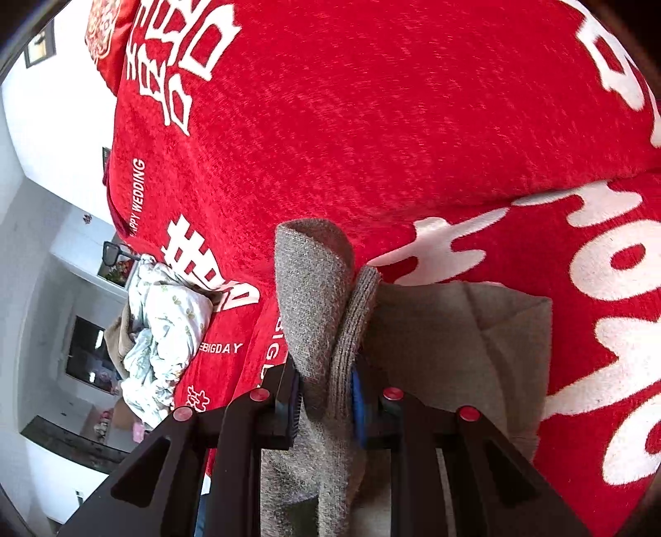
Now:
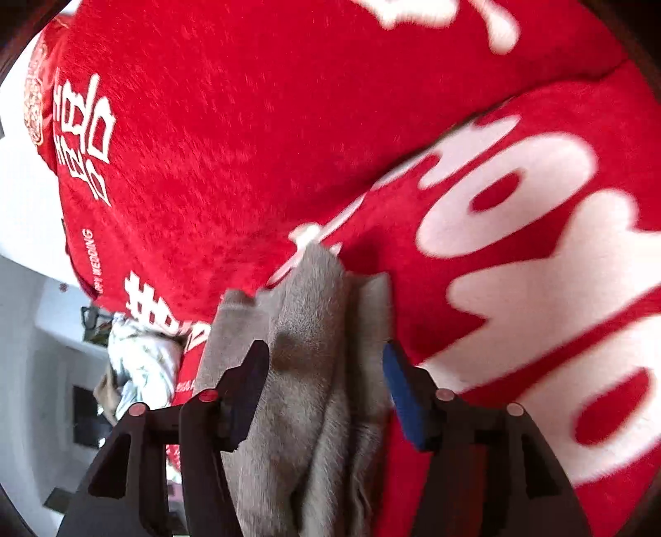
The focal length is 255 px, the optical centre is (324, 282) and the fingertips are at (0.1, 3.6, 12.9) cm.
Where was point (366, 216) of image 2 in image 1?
[512, 232]
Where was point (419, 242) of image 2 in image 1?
[571, 276]
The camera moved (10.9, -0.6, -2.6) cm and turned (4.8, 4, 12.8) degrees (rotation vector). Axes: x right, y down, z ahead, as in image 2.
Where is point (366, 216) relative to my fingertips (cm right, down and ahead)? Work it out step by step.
Match in image 1: (512, 232)
Lens distortion: too large to triangulate
Depth ≈ 22.7 cm
Right of the camera ≈ 3.9 cm
Down from the camera ≈ -6.1 cm
Offset = (right, down, depth) − fingertips = (3.9, -6.1, 22.7) − (0.1, 3.6, 12.9) = (3.8, -9.7, 9.8) cm
Between the fingers? no
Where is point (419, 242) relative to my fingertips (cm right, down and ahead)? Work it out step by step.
Match in image 1: (571, 276)
Lens distortion: too large to triangulate
Depth ≈ 16.4 cm
Right of the camera ≈ 6.5 cm
Down from the camera ≈ -2.7 cm
Offset = (right, down, depth) − fingertips = (6.5, -2.7, 16.4) − (0.1, 3.6, 12.9) = (6.4, -6.3, 3.5) cm
Between the fingers? no
